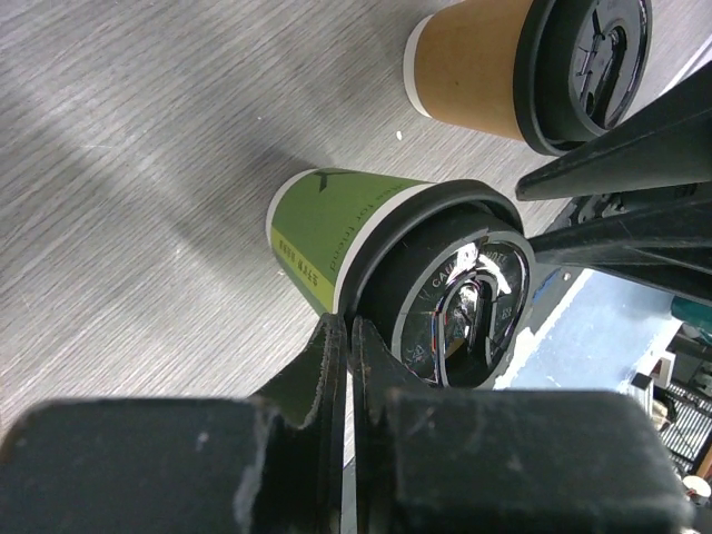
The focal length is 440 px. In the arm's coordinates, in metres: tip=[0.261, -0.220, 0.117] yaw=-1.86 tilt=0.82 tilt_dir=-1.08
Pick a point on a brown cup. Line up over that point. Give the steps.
Brown cup: at (472, 67)
Going straight down, the gripper lands at: (309, 300)
Gap right in the picture ≈ 0.110 m
Gap up in the picture ≈ 0.090 m
Picture right, in the arm's axes = (cos(yaw), sin(yaw)) = (cos(-1.86), sin(-1.86)) = (-0.285, -0.958)
Picture up, in the arm's axes = (-sin(yaw), cos(yaw)) = (0.958, -0.285)
Move = gap right × picture right + gap up × picture up = 0.110 × (-0.285, -0.958) + 0.090 × (0.958, -0.285) = (0.055, -0.131) m
Target = tip + move = (0.261, -0.220) + (0.055, -0.131) = (0.316, -0.351) m
Distance to move = √(0.055² + (-0.131)²) = 0.142 m
Lined up already (within 0.02 m)? 0.142 ≥ 0.02, so no
